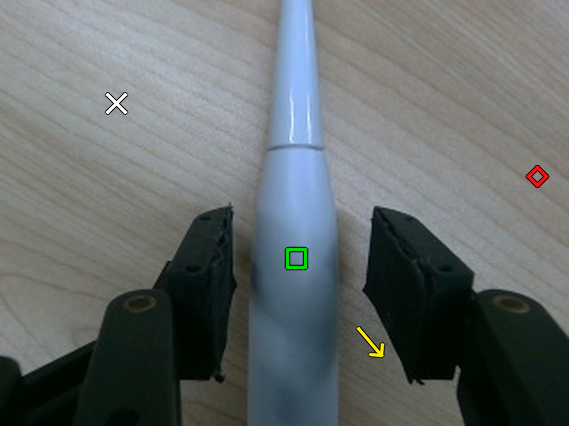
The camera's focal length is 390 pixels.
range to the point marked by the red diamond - 13 centimeters.
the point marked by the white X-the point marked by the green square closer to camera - The point marked by the green square.
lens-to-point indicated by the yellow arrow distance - 12 centimeters.
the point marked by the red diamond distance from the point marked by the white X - 14 centimeters.
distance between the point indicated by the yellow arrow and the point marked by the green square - 6 centimeters.
